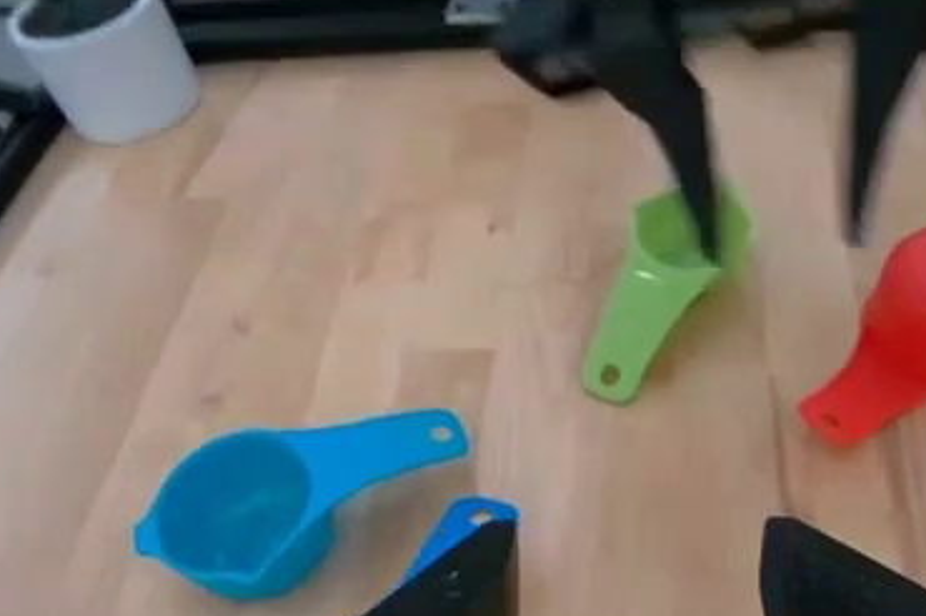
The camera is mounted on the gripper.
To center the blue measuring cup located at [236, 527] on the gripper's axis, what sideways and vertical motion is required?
Left: 16.3 centimeters; down: 11.6 centimeters
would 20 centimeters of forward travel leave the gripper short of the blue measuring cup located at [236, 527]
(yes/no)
Yes
